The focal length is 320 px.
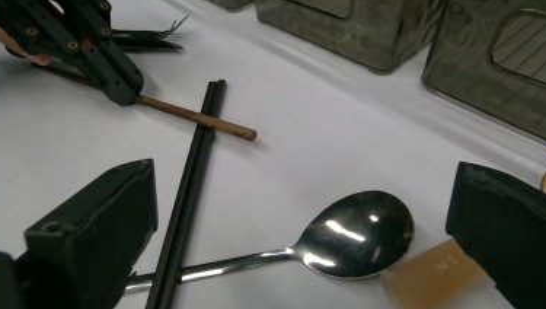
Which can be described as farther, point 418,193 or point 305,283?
point 418,193

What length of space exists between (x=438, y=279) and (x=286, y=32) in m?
0.23

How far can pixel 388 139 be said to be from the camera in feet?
0.61

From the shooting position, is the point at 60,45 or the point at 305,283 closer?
the point at 305,283

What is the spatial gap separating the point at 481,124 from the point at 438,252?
0.10 meters

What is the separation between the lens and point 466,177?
0.250 feet

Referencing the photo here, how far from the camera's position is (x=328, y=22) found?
0.770ft

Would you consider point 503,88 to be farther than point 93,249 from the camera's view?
Yes

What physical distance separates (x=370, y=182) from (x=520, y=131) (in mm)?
93

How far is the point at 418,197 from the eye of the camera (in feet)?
0.52

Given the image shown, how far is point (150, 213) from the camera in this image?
82mm

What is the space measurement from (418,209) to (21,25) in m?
0.26

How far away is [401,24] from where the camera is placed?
0.659 ft

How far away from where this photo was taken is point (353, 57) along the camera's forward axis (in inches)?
9.28

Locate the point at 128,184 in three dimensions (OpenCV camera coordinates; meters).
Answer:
(-0.033, 0.007, 0.072)

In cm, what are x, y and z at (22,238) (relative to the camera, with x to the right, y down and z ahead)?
(-13.4, 4.5, 16.7)

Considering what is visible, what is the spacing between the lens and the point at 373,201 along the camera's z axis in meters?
0.14
